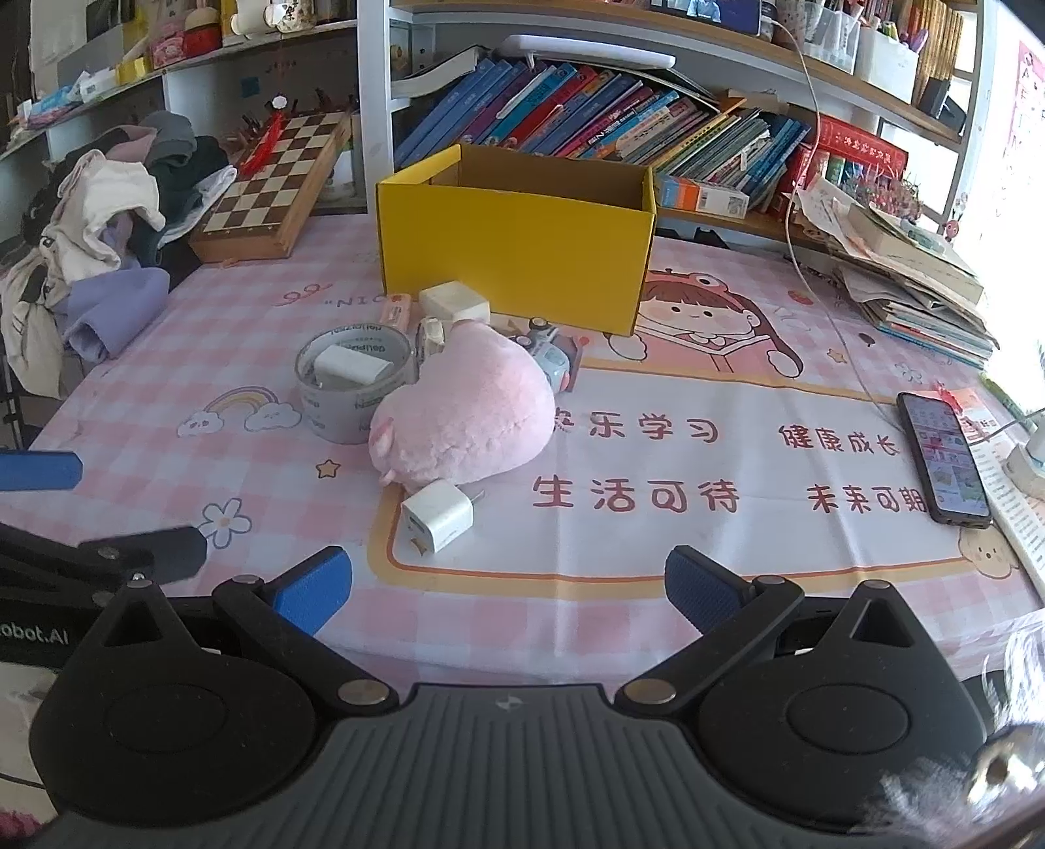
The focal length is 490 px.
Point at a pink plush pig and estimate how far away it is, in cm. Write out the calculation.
Pixel: (467, 411)
Opposite edges: (404, 486), (529, 354)
Span in pixels = √((529 − 404)² + (486 − 354)²) = 182 px
Actual span ≈ 9.9 cm
Distance from the camera = focal length × actual span / span in pixels = 490 × 9.9 / 182 = 26.7 cm
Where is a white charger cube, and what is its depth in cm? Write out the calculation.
Pixel: (439, 517)
Opposite edges: (418, 491), (454, 539)
Span in pixels = √((454 − 418)² + (539 − 491)²) = 60 px
Actual span ≈ 3.1 cm
Distance from the camera = focal length × actual span / span in pixels = 490 × 3.1 / 60 = 25.3 cm
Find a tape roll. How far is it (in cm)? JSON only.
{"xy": [356, 385], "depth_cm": 30.0}
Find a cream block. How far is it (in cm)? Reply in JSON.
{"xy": [453, 302], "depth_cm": 39.0}
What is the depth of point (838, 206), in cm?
54.9
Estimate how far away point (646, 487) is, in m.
0.29
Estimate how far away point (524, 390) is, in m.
0.25
